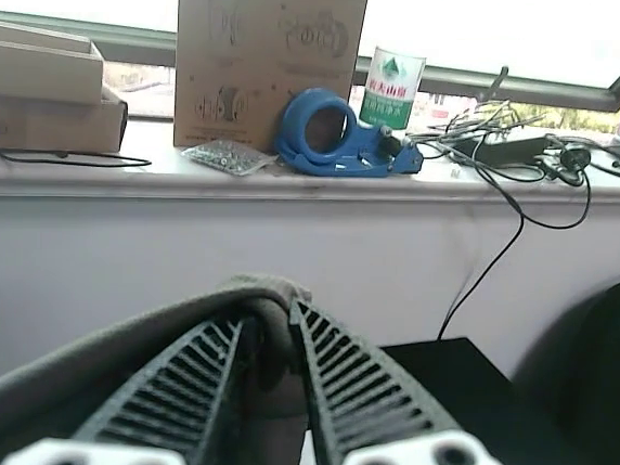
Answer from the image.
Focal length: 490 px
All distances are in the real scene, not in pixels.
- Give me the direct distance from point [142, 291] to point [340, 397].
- 46.2 cm
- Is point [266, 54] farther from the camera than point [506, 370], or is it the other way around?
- point [506, 370]
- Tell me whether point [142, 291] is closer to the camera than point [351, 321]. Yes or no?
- yes
